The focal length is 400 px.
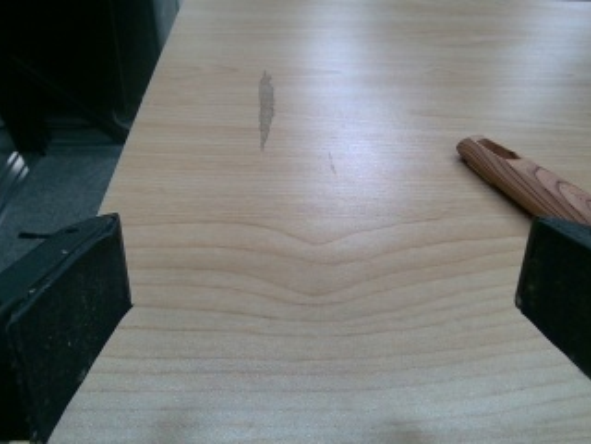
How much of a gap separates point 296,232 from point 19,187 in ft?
4.06

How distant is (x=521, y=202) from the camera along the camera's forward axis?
0.597 ft

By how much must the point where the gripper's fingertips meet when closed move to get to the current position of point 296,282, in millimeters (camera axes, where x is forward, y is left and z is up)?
(35, 5, -15)

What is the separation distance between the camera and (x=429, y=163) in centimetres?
20.8

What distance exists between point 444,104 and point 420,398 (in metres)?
0.19

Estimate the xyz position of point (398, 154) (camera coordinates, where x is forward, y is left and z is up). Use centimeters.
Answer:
(21.2, -5.4, 3.5)

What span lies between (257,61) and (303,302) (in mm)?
202

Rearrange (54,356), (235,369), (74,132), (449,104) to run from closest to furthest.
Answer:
(54,356), (235,369), (449,104), (74,132)

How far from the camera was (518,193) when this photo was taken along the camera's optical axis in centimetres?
18.3

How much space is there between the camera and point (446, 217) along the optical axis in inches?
7.08

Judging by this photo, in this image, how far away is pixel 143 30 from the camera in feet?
4.01

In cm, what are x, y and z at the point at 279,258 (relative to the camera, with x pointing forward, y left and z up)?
(15.7, 0.6, -1.4)

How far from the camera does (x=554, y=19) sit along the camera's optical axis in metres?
0.39

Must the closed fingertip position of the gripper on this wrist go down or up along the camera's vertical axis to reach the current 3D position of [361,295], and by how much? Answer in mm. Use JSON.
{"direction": "down", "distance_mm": 19}

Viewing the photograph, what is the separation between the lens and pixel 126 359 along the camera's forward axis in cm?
12.3

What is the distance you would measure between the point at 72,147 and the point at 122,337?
1.35 m

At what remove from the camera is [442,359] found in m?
0.13

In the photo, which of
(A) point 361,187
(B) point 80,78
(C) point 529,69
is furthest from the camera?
(B) point 80,78

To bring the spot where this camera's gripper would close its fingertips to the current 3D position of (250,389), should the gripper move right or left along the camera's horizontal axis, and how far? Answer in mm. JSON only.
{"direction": "left", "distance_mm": 19}

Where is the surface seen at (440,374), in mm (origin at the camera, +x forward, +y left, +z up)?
(128, -46, -48)

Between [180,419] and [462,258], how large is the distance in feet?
0.39

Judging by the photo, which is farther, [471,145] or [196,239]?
[471,145]

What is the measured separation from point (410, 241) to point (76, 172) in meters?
1.25

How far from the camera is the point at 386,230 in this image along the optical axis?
6.76 inches

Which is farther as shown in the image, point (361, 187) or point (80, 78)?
point (80, 78)

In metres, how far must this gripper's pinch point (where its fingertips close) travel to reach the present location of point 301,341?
0.04

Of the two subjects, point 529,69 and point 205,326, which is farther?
point 529,69
